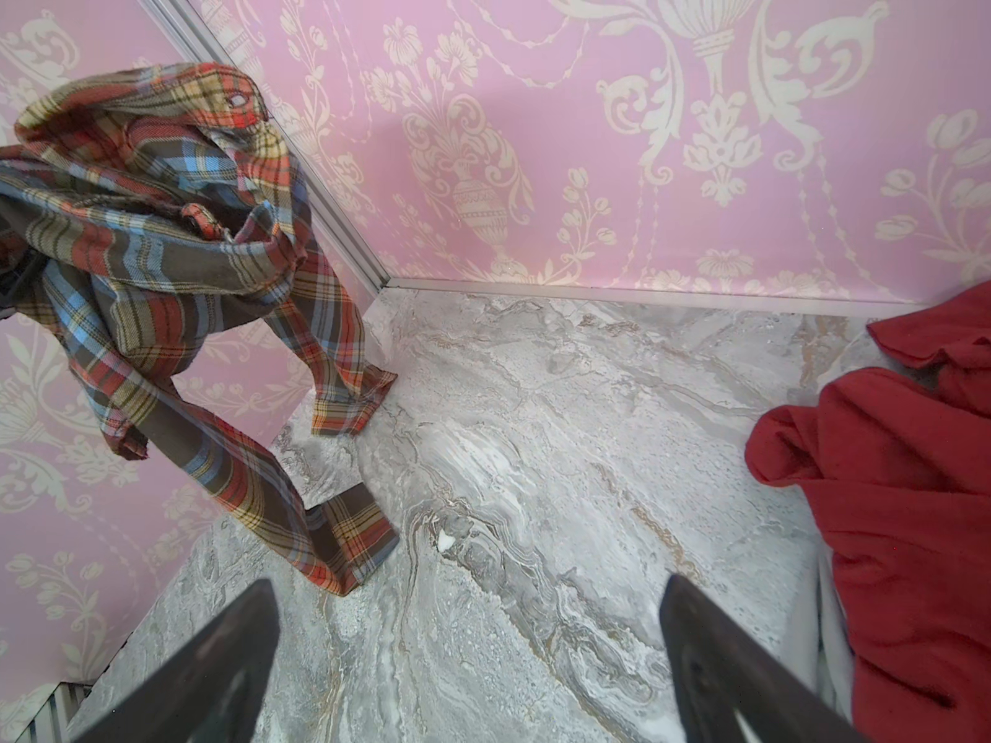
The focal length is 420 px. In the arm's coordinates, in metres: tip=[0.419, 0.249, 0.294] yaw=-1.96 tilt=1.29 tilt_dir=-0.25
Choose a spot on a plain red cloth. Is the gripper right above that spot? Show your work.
Plain red cloth: at (928, 482)
Spot straight below the gripper: (650, 735)
Error right in the image ≈ 0.180 m
Error up in the image ≈ 0.079 m
Image right, in the arm's axes = (cos(yaw), sin(yaw)) = (cos(-1.96), sin(-1.96)) = (-0.379, -0.925)
Image up, in the arm's axes = (-sin(yaw), cos(yaw)) = (0.925, -0.379)
Move = error right × image right + error up × image up = 0.180 × (-0.379, -0.925) + 0.079 × (0.925, -0.379) = (0.005, -0.196) m
Target = tip + move = (0.419, 0.249) + (0.005, -0.196) = (0.424, 0.053) m
Distance to move = √(0.005² + (-0.196)²) = 0.196 m
Lined up (within 0.02 m)? 0.196 ≥ 0.02, so no
